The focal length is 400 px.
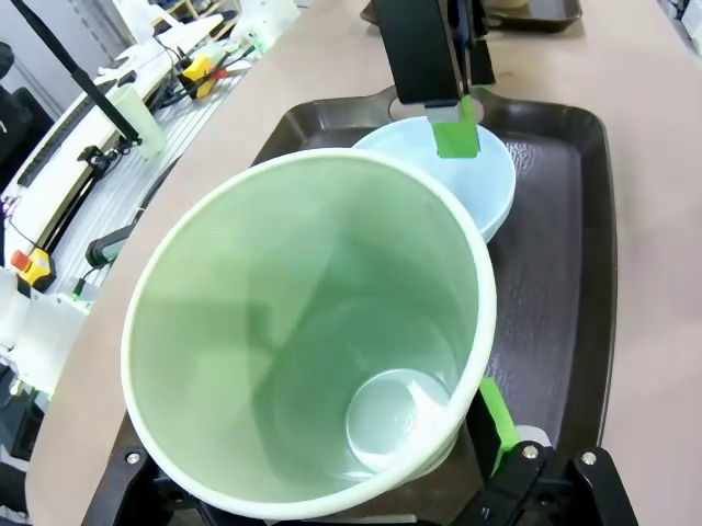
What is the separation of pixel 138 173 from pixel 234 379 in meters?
0.786

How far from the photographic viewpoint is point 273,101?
436 millimetres

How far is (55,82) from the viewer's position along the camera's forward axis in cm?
224.8

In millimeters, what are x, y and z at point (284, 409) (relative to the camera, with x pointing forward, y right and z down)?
(141, -27, 52)

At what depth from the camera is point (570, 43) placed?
13.92 inches

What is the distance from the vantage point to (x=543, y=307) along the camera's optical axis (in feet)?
0.729

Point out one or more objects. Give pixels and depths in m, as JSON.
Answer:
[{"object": "cup", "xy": [306, 330], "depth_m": 0.149}]

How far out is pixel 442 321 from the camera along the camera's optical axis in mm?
139

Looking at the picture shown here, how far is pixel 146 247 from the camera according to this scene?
36.8cm

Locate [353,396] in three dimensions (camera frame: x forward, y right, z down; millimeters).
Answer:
(181, -1, 59)

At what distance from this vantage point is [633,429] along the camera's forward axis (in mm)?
172

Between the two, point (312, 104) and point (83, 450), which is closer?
point (83, 450)

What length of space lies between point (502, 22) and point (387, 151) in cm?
29.3

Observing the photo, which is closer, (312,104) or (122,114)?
(312,104)

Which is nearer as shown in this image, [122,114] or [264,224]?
[264,224]

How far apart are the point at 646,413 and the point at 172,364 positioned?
0.768 ft

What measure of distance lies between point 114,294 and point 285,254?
0.314m

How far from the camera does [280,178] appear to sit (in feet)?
0.363
